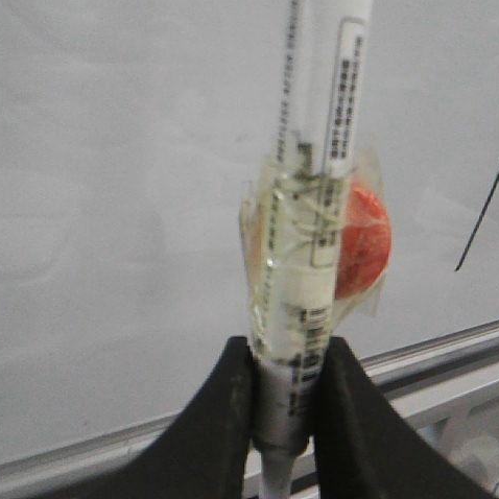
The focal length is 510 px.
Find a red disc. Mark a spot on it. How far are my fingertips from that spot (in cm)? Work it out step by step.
Where the fingertips would meet: at (286, 374), depth ≈ 11.6 cm
Red disc: at (366, 232), depth ≈ 13.2 cm
Ahead = object depth - fingertip depth = 13.2 - 11.6 = 1.6 cm
Right of the fingertips ≈ 2.1 cm
Down from the fingertips ≈ -3.2 cm
Total distance = sqrt(ahead^2 + right^2 + down^2) = sqrt(1.6^2 + 2.1^2 + (-3.2)^2) = 4.1 cm
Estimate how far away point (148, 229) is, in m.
0.180
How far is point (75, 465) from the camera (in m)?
0.226
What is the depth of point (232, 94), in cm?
16.9
